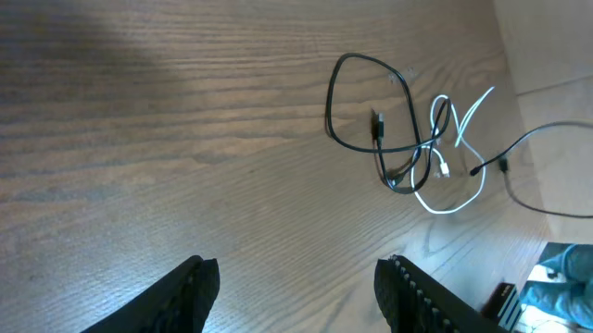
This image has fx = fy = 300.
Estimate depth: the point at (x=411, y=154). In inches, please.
Roughly 17.4 in.

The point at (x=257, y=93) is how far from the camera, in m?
Roughly 0.293 m.

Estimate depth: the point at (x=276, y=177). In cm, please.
Roughly 29.5 cm.

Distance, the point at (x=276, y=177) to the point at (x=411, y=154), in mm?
Roughly 240 mm.

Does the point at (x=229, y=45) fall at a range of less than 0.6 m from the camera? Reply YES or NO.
YES.

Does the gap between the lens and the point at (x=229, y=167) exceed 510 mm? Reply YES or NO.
NO.

